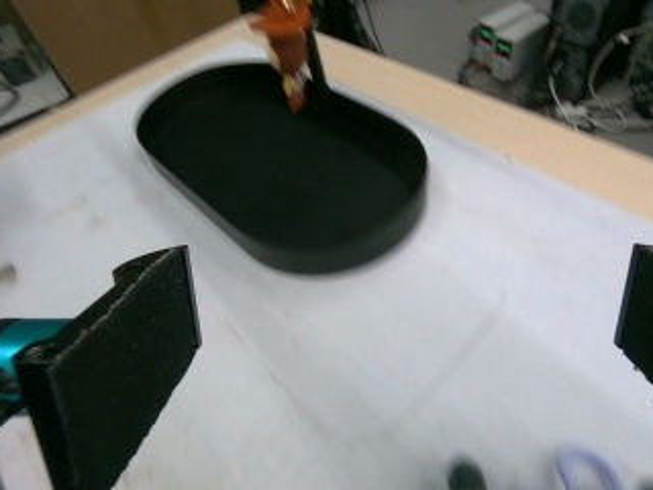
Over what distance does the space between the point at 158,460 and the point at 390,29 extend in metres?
2.047

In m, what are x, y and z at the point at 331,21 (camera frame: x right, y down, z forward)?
(0.018, -0.686, 1.357)

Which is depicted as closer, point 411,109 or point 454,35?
point 411,109

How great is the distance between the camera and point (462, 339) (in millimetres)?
252

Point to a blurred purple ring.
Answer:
[572,470]

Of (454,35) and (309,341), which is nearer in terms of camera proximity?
(309,341)

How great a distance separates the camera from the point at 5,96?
1.891 metres

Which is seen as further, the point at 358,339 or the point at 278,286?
the point at 278,286

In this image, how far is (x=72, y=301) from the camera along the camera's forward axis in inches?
12.88

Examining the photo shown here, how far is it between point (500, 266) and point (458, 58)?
5.466 feet

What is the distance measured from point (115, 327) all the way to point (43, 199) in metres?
0.412

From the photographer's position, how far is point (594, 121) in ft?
4.239

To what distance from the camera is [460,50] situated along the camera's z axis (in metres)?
1.744

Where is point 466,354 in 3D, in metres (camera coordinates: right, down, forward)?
(0.080, 0.062, 0.246)

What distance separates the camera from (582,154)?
1.182 feet

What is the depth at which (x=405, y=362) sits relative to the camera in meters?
0.250

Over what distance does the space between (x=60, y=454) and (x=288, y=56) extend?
0.287 meters

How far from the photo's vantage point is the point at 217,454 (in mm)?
238
